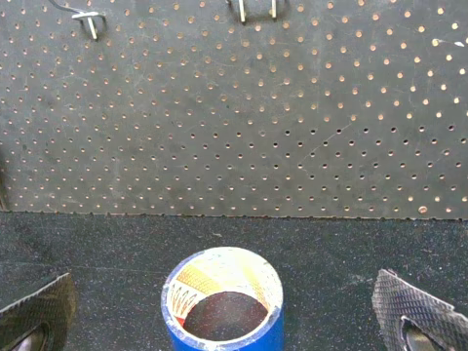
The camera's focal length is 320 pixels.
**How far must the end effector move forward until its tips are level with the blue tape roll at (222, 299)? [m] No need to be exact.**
Around 0.13 meters

